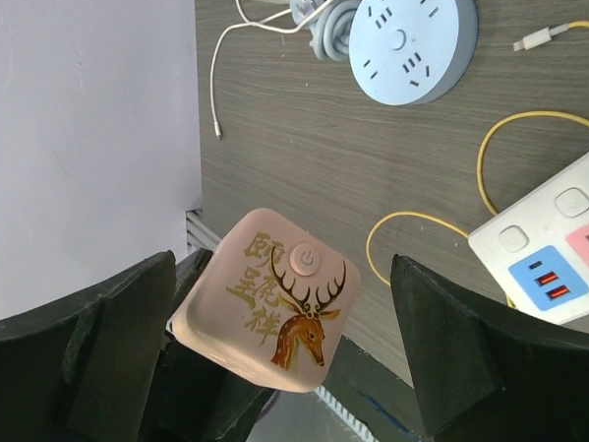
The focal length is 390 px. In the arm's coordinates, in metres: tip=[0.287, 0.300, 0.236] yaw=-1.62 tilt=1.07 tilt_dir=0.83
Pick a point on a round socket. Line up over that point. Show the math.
Round socket: at (414, 38)
Where the gripper would land: (280, 259)
Gap right in the image ≈ -0.087 m (as if seen from straight overhead; perspective puts the point's pixel right of the landing spot)
Gap up in the image ≈ 0.106 m
Image right, in the arm's axes = (cos(yaw), sin(yaw)) = (cos(-1.62), sin(-1.62)) = (-0.049, -0.999)
Image up, in the arm's axes = (-sin(yaw), cos(yaw)) = (0.999, -0.049)
Move = gap right × image right + gap up × image up = -0.087 × (-0.049, -0.999) + 0.106 × (0.999, -0.049) = (0.110, 0.082) m
Goal = tip + move = (0.287, 0.300) + (0.110, 0.082) = (0.397, 0.382) m
Distance to move = √(0.110² + 0.082²) = 0.137 m
Already lined up (within 0.02 m)? 0.137 ≥ 0.02, so no
